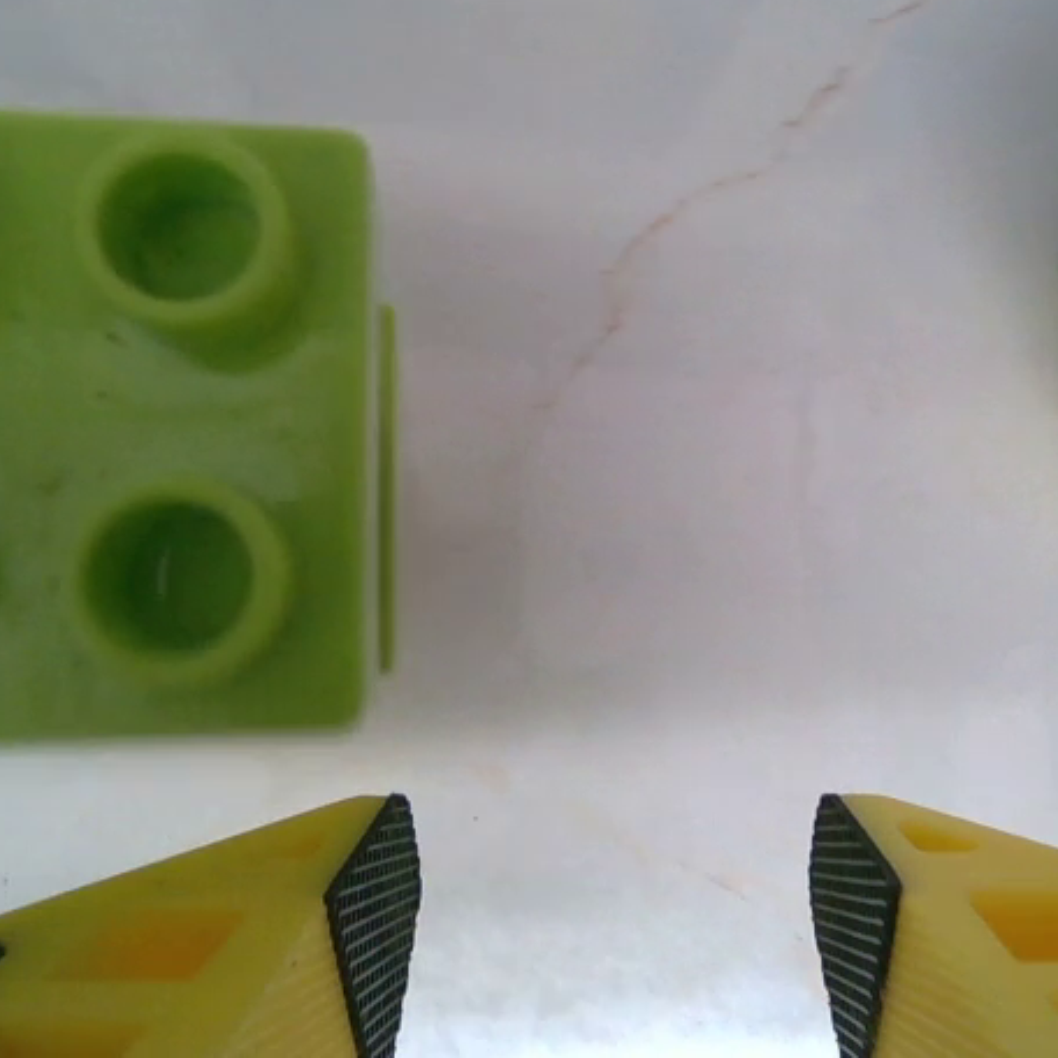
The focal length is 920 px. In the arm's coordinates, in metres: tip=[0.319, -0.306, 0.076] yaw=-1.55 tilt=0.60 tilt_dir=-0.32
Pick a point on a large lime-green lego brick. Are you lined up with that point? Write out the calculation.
Large lime-green lego brick: at (110, 432)
Where the gripper would land, going straight down: (535, 750)
Offset right in the image ≈ -0.041 m
Offset up in the image ≈ 0.036 m
Image right, in the arm's axes = (cos(yaw), sin(yaw)) = (cos(-1.55), sin(-1.55)) = (0.021, -1.000)
Image up, in the arm's axes = (-sin(yaw), cos(yaw)) = (1.000, 0.021)
Move = offset right × image right + offset up × image up = -0.041 × (0.021, -1.000) + 0.036 × (1.000, 0.021) = (0.035, 0.042) m
New position = tip + move = (0.319, -0.306) + (0.035, 0.042) = (0.354, -0.264) m
Distance to move = √(0.035² + 0.042²) = 0.055 m
Lined up (within 0.02 m)? 0.055 ≥ 0.02, so no
